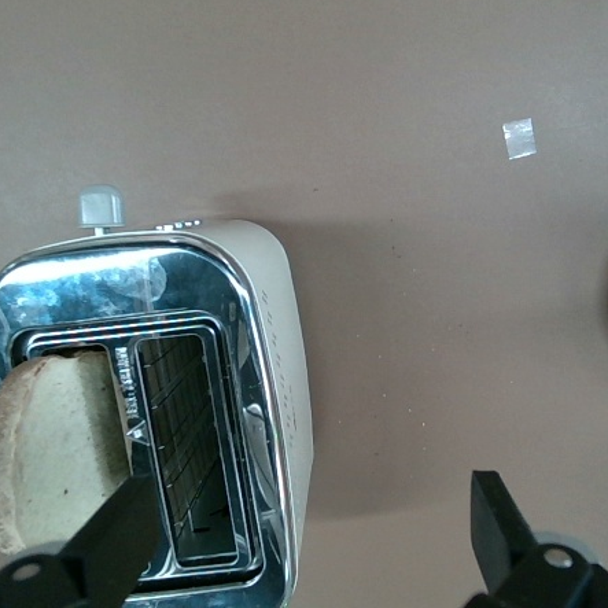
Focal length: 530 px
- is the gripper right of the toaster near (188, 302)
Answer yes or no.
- yes
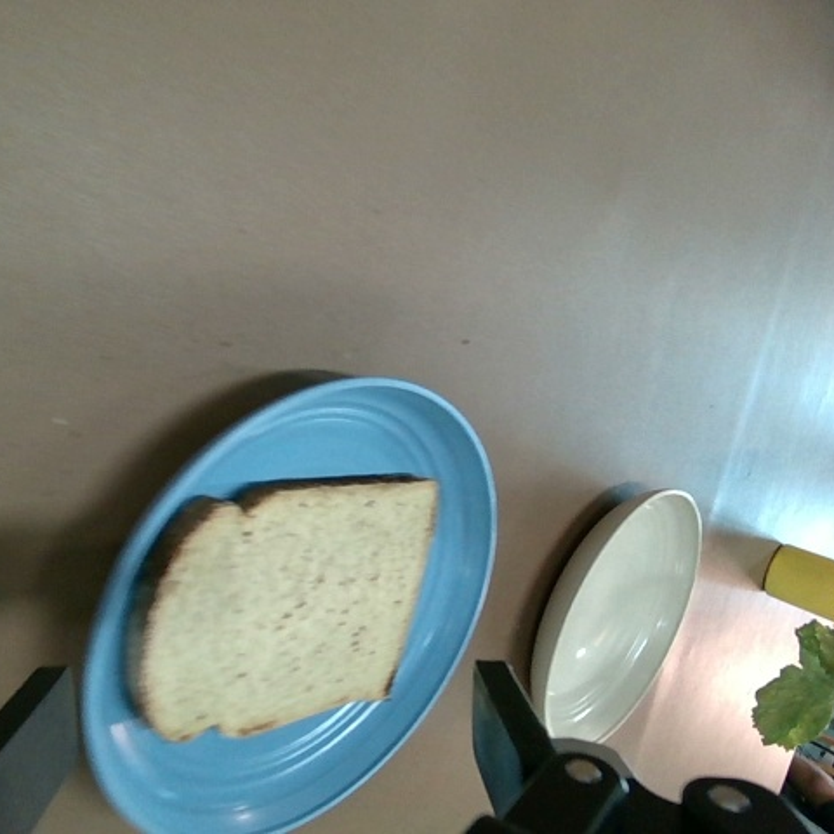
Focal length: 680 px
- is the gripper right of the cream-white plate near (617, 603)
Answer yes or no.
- no
